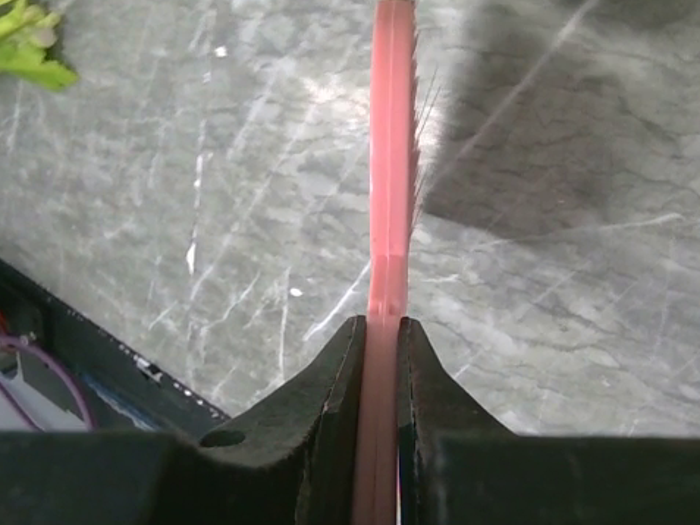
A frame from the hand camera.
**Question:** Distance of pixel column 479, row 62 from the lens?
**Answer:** Around 24.5 centimeters.

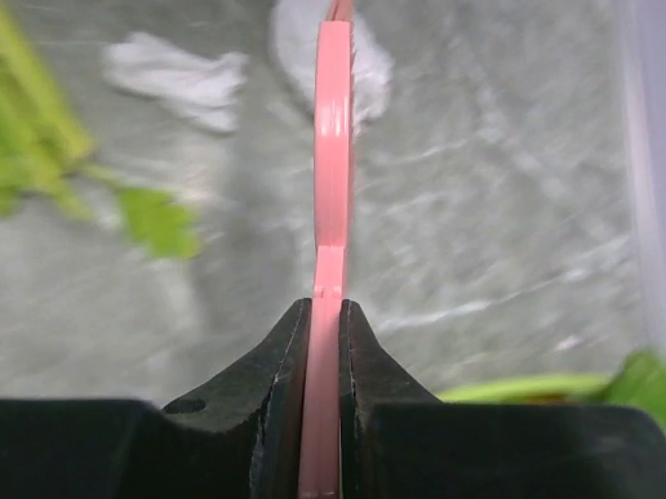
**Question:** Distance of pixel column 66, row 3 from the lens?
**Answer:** Around 31.5 centimeters.

